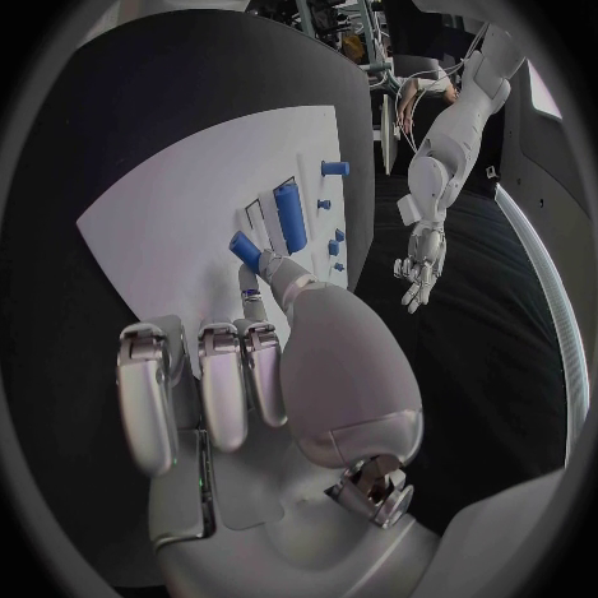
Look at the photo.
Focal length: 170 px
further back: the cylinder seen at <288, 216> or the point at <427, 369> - The point at <427, 369>.
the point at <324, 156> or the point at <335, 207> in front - The point at <324, 156>.
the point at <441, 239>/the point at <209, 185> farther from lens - The point at <441, 239>.
